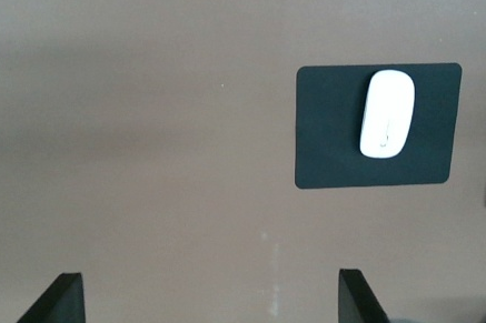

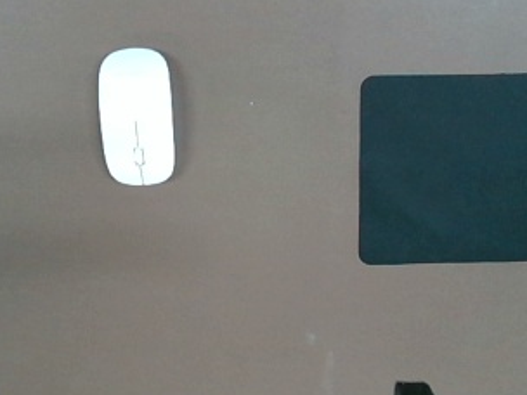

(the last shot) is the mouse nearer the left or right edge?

left

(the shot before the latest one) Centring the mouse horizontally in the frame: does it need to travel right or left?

left

